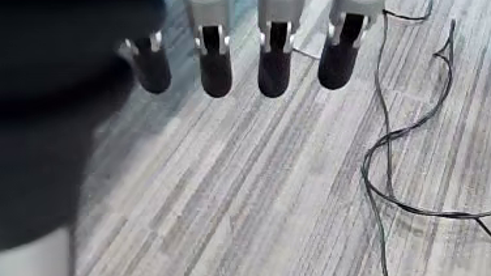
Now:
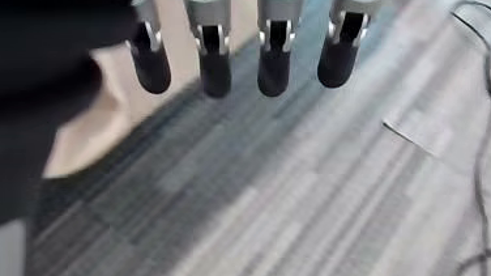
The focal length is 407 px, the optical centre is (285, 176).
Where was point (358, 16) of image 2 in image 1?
on the gripper
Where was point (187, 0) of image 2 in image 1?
on the gripper
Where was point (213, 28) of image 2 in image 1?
on the gripper
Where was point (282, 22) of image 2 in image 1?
on the gripper
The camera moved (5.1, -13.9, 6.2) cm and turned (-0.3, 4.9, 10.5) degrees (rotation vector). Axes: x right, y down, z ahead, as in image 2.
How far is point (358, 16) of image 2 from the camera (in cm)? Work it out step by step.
Match in image 1: it moves with the camera, so can't triangulate
Estimated depth ≈ 14.7 cm
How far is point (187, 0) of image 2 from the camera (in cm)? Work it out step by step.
Match in image 1: it moves with the camera, so can't triangulate
Estimated depth ≈ 11.8 cm
